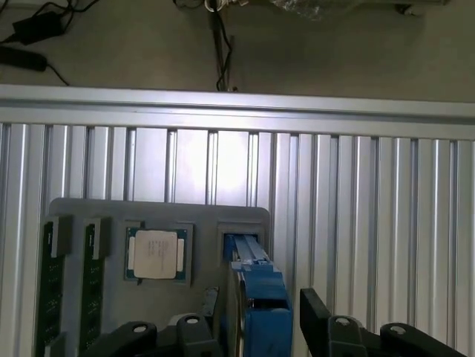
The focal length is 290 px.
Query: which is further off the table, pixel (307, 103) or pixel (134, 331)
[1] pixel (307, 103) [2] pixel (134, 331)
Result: 2
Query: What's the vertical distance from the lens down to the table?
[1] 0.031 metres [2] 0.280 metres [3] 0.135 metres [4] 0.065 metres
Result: 2
